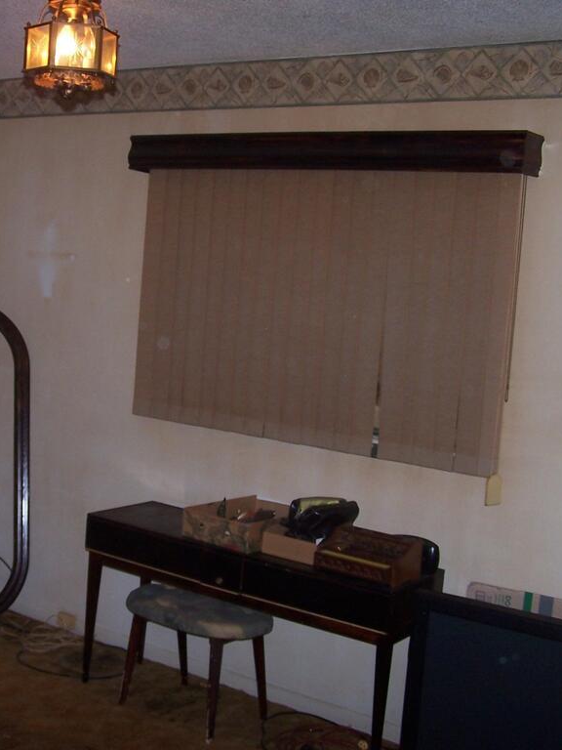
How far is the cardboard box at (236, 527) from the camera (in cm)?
404.5
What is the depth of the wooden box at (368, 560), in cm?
370.4
